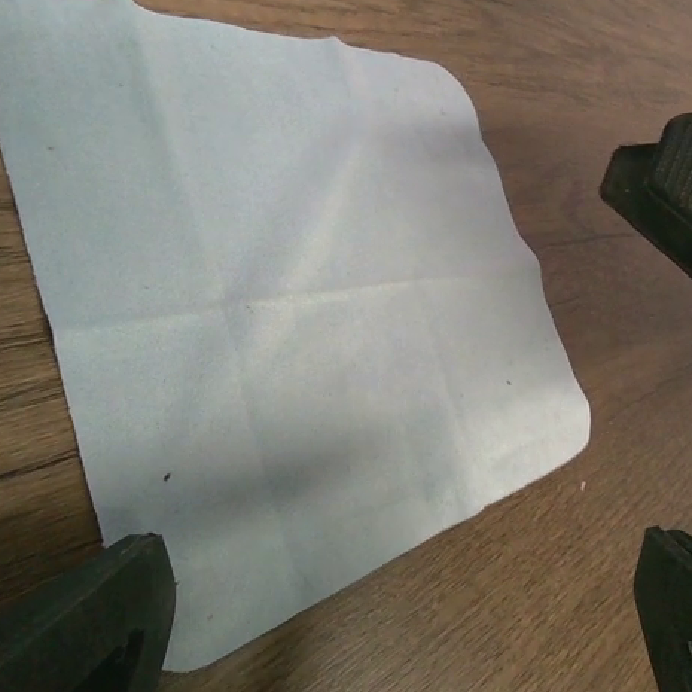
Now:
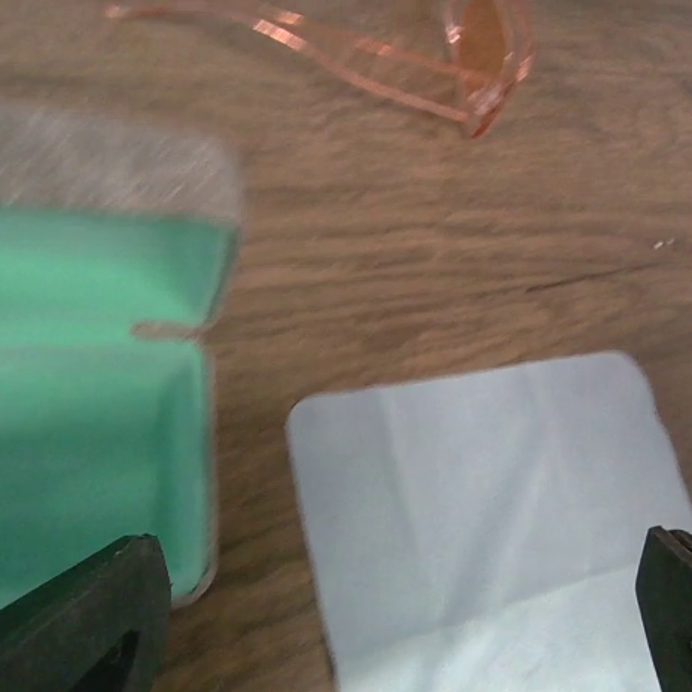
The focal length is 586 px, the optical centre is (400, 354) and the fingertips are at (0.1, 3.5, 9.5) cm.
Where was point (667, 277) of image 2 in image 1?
[520, 21]
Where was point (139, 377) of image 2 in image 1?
out of view
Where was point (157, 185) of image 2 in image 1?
out of view
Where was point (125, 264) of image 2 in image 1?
out of view
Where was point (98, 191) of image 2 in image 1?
out of view
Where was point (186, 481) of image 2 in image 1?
out of view
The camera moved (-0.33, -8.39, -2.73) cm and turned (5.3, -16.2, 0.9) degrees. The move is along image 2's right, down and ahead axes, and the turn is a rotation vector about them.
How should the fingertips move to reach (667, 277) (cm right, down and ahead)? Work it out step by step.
Same point in image 1: (520, 21)
Lens distortion: small
With the camera's turn undone = (520, 21) rotated by (-5.3, 16.2, -0.9) degrees = (692, 57)
Parallax in y = 57 - 277 = -220 px
Pixels from centre = 57 - 354 = -297 px
Depth = (focal length * move down - pixels from centre * move ahead) / parallax = (586 * (-8.39) - (-297) * (-2.73)) / (-220) = (-4916.54 - 810.81) / (-220) = -5727.35 / (-220) = 26.0 cm
Right of the camera ~ 12.0 cm
Down from the camera ~ -3.5 cm
Offset = (right, down, depth) - fingertips = (12.0, -3.5, 26.0) - (0.1, 3.5, 9.5) = (11.9, -7.0, 16.5) cm
Between the fingers? no
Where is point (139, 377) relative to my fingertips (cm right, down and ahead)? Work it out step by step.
Same point in image 1: out of view, so can't triangulate
Depth by eye ~ 15.3 cm
Right of the camera = (x - centre x) * depth / focal length = (139 - 400) * 15.3 / 586 = -6.8 cm
Down from the camera = (y - centre y) * depth / focal length = (377 - 354) * 15.3 / 586 = 0.6 cm
Offset = (right, down, depth) - fingertips = (-6.8, 0.6, 15.3) - (0.1, 3.5, 9.5) = (-6.9, -2.9, 5.8) cm
Between the fingers? no
